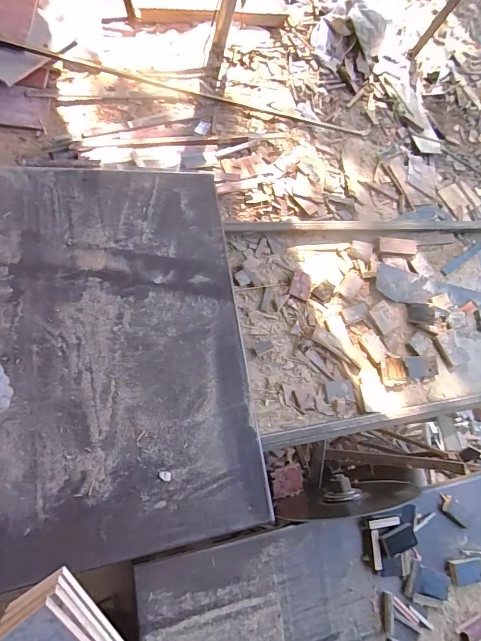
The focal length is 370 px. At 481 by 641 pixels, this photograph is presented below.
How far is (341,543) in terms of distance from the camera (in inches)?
26.57

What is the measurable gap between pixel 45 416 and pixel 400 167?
2.332 m

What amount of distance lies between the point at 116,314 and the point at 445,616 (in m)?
0.823

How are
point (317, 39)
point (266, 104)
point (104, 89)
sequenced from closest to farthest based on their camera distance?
point (104, 89), point (266, 104), point (317, 39)

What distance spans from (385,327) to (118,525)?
72.6 cm

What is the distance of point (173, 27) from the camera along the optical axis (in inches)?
78.19

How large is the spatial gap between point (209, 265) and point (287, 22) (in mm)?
2303

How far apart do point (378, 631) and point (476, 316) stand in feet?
2.616

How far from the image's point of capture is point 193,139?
1.709m

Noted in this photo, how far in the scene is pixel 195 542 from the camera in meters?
0.616

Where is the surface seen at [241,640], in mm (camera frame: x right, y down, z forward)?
(1, 503, 586)

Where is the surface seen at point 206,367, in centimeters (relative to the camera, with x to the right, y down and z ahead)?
(-6.5, 8.9, 70.2)

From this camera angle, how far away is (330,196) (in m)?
1.902

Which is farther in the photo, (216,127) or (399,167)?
(399,167)

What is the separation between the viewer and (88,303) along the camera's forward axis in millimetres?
685

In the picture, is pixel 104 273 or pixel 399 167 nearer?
pixel 104 273

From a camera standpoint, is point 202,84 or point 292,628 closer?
point 292,628

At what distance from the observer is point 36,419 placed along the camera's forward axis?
0.604 metres

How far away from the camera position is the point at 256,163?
5.873 ft

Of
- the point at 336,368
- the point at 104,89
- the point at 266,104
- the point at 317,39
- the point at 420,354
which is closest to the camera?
the point at 336,368

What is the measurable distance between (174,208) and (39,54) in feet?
4.925

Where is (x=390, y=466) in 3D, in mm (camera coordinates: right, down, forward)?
(379, 368, 942)

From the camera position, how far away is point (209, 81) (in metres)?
1.943
